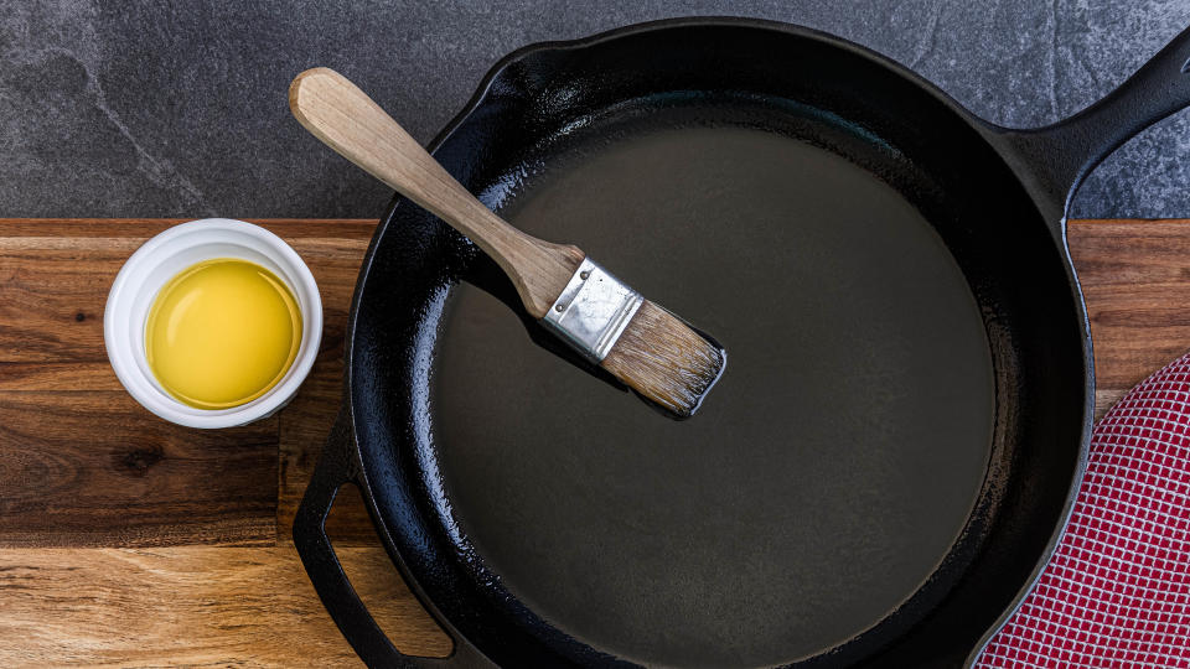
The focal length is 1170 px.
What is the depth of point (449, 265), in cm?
54.5
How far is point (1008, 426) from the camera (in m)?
0.53
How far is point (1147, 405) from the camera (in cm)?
51.4
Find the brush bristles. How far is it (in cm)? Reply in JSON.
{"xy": [665, 361], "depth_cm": 50.6}
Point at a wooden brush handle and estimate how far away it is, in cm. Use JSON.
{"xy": [425, 181], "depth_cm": 48.2}
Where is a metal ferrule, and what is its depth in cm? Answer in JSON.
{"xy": [593, 310], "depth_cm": 50.4}
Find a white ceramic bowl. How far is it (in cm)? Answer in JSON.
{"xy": [172, 263], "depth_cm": 50.1}
